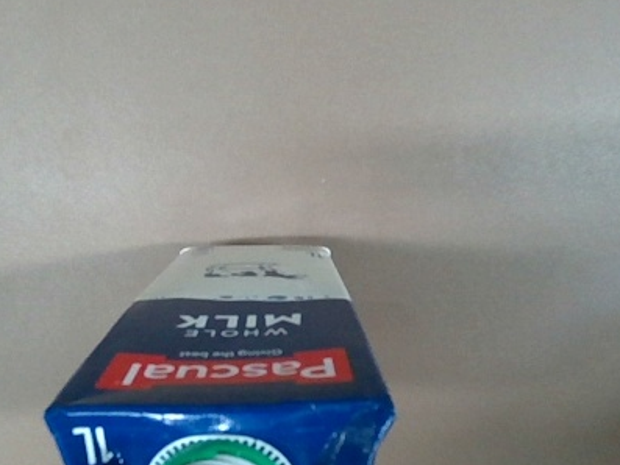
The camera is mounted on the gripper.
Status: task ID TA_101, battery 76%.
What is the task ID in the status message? The task ID is TA_101.
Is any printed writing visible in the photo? Yes, there is.
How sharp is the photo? It is a little soft and grainy, but the larger lettering can still be read.
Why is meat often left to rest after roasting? Resting helps the meat hold on to its juices when it is cut.
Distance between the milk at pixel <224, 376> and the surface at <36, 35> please 26.5cm
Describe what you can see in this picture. A blue and white Pascual whole milk carton with a green and white cap appears upside down at the bottom of the view, against a plain beige-brown surface.
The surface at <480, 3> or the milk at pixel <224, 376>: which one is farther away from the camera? The surface at <480, 3>
